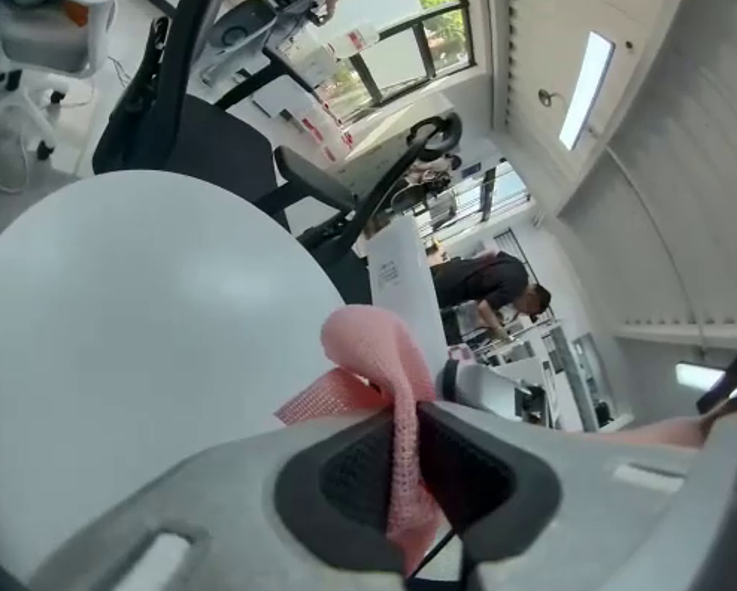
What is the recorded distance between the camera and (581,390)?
77.21 inches

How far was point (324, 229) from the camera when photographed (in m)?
0.851

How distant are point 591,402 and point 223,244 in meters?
3.546

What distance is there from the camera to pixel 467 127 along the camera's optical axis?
120.30 inches

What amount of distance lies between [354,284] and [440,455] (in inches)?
38.36

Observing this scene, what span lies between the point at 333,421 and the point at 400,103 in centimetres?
376.6

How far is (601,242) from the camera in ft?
6.336

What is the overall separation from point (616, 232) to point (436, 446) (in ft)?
10.818

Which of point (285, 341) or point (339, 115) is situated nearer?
point (285, 341)

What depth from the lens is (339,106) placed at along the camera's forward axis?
2.648 m

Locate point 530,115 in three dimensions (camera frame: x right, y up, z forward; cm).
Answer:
(220.8, 265.2, 217.8)

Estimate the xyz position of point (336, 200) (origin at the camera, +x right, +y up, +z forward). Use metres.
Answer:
(-0.077, 0.215, 0.496)

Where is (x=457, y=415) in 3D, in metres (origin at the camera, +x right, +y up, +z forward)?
(0.035, -0.050, 0.081)

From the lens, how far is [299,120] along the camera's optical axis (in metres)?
2.254

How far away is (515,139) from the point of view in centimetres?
290.7

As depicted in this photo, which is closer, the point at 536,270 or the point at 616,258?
the point at 616,258

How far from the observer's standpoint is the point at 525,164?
110.36 inches

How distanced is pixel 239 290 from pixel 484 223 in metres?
4.827

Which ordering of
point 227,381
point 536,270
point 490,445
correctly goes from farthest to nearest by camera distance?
point 536,270 → point 227,381 → point 490,445

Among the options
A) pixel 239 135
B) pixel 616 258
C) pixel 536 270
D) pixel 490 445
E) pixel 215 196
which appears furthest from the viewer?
pixel 536 270

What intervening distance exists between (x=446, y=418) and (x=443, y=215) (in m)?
4.854

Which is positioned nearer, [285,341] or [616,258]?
[285,341]

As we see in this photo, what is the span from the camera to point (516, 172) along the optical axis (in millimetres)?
2943
